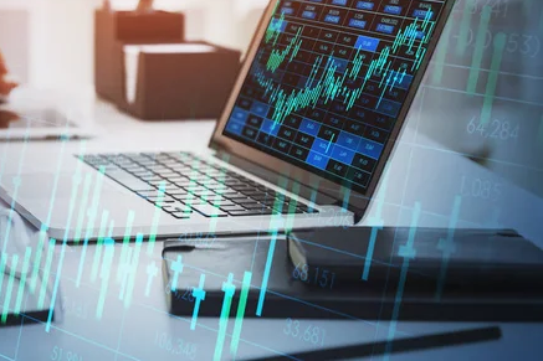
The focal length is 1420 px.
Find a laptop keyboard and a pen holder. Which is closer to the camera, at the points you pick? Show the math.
Laptop keyboard: at (193, 185), depth ≈ 104.2 cm
Pen holder: at (123, 35), depth ≈ 142.7 cm
Comparison: 104.2 < 142.7
Closer to the camera: laptop keyboard
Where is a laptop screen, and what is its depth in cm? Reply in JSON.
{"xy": [342, 58], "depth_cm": 106.0}
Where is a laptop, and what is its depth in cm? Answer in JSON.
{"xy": [285, 104], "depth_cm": 109.7}
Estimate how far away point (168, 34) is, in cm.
144.2
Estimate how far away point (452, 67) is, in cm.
128.6
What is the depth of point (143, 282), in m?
0.883
